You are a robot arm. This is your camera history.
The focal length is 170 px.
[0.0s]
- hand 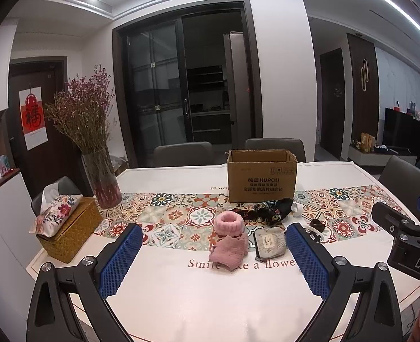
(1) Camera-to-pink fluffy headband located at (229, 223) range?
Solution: 0.44 m.
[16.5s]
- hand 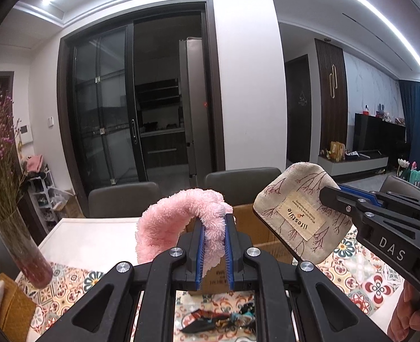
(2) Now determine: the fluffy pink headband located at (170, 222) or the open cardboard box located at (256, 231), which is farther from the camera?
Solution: The open cardboard box.
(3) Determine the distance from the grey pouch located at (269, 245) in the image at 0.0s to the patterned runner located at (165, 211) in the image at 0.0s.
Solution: 0.38 m.
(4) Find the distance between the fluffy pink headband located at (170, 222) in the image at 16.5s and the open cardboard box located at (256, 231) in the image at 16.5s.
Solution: 0.37 m.
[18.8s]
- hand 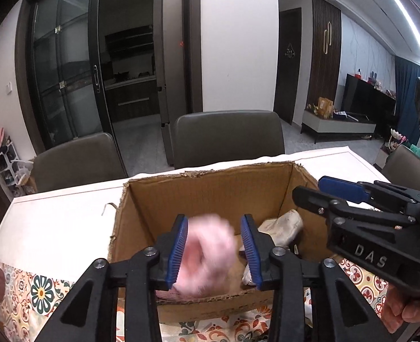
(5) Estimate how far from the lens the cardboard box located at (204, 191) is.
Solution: 0.22 m.
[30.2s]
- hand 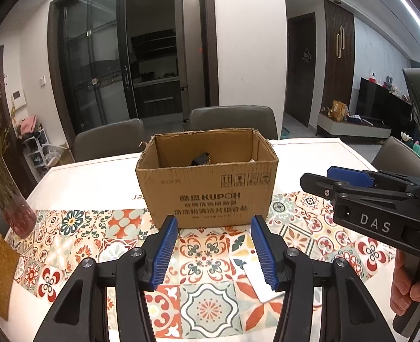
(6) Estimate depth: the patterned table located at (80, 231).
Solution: 0.33 m.
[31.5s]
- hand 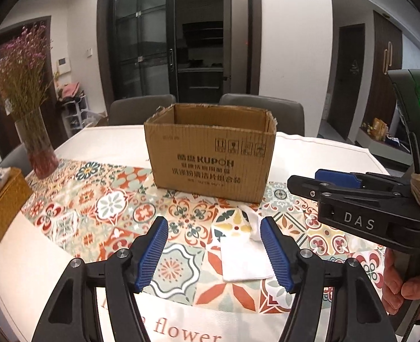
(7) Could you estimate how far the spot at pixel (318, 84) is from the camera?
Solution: 1.09 m.
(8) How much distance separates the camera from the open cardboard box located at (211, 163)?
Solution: 0.30 m.
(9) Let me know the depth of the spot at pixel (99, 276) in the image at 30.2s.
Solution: 0.06 m.
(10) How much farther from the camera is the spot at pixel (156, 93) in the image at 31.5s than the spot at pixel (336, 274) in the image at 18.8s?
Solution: 1.50 m.
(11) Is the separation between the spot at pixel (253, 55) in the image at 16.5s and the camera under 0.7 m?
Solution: No.
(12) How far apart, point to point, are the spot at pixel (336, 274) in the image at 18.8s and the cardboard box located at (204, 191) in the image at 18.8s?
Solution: 0.18 m.
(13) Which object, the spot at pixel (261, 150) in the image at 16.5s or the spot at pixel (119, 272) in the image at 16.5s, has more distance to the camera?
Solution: The spot at pixel (261, 150) in the image at 16.5s.
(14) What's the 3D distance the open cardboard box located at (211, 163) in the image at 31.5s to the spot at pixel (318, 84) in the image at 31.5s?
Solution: 1.37 m.
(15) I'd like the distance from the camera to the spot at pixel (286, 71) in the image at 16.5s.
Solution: 2.90 m.
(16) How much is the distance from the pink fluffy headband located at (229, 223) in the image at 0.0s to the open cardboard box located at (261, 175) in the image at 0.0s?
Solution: 0.20 m.
